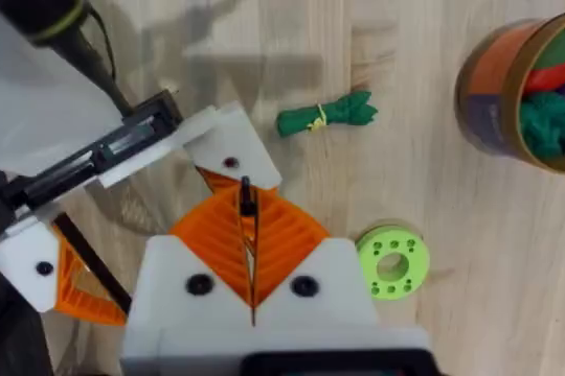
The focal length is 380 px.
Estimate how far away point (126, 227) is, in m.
0.418
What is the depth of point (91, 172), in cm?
20.8
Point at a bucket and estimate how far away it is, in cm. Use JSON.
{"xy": [489, 85], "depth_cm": 34.2}
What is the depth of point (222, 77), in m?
0.380
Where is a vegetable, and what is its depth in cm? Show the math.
Position in the image: (328, 115)
Edge pixels: (276, 121), (373, 105)
Size in the image = √((373 - 276)² + (121 - 105)²) = 98 px
True size ≈ 9.6 cm
Distance = focal length × true size / size in the image = 380 × 9.6 / 98 = 37.2 cm
